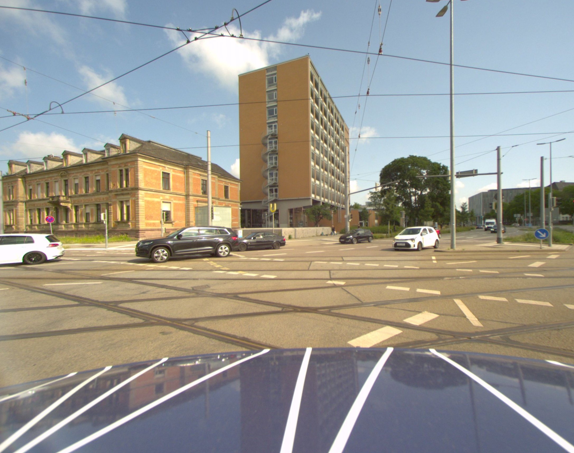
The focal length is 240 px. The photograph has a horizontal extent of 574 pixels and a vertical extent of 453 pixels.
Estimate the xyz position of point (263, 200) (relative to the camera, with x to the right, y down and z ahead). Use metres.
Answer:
(-5.09, -6.05, 56.22)

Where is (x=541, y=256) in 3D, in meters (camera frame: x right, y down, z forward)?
(12.03, 1.43, 10.16)

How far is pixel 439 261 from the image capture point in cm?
968

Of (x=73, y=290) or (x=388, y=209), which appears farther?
(x=388, y=209)

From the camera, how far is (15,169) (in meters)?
46.2

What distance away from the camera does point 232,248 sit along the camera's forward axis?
13.0 metres

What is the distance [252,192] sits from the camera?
189 feet

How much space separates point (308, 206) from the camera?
58.8 m

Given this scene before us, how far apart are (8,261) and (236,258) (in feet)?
30.2

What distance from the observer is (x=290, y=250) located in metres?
18.2

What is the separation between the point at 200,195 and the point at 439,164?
50.9 metres

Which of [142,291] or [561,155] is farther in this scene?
[561,155]

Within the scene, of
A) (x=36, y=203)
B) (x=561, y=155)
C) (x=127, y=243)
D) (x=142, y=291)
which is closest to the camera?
(x=142, y=291)

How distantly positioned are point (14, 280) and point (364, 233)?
2107 cm

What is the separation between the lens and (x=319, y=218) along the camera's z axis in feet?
165

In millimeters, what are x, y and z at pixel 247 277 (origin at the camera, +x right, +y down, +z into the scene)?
(-1236, 1690, 8052)

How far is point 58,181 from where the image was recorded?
41.4 m

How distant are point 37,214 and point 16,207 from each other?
16.0ft

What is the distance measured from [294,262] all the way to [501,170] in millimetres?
16538

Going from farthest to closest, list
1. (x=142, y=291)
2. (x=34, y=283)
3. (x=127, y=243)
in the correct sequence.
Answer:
(x=127, y=243), (x=34, y=283), (x=142, y=291)

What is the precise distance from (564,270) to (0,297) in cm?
1642

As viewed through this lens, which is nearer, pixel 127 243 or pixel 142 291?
pixel 142 291

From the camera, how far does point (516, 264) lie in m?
8.49
